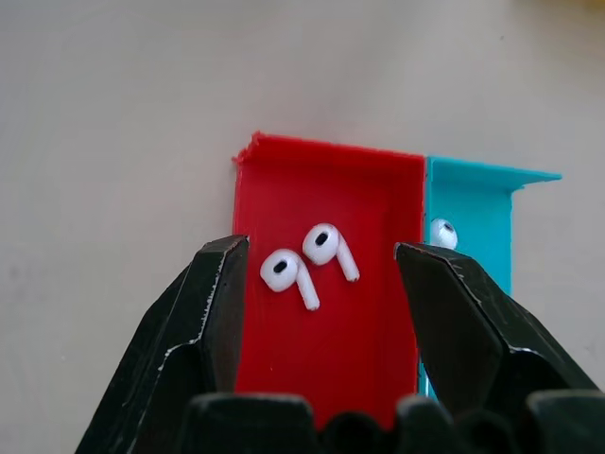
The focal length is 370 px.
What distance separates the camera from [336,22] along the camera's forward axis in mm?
187

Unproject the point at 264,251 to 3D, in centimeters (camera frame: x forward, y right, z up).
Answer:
(16.6, -1.4, -1.1)

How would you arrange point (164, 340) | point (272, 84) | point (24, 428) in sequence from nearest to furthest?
point (164, 340)
point (24, 428)
point (272, 84)

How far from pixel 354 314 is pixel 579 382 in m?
0.12

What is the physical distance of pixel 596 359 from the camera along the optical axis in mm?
207

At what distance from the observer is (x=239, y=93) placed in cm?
17.1

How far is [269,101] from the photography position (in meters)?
0.17

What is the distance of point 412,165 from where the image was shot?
0.16m

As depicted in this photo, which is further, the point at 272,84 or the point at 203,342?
the point at 272,84

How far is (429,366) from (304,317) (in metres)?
0.09

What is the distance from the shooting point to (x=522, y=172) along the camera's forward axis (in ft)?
0.58

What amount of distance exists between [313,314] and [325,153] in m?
0.07

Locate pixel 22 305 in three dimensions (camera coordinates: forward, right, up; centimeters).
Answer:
(14.1, -10.4, -3.0)

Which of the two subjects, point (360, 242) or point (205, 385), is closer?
point (205, 385)

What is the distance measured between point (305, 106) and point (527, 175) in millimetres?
112

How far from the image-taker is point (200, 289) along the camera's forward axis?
69 millimetres

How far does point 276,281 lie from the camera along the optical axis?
0.16 metres

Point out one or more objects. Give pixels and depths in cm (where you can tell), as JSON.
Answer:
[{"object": "red tray", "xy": [284, 189], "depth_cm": 16.8}, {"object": "blue tray", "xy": [483, 207]}]
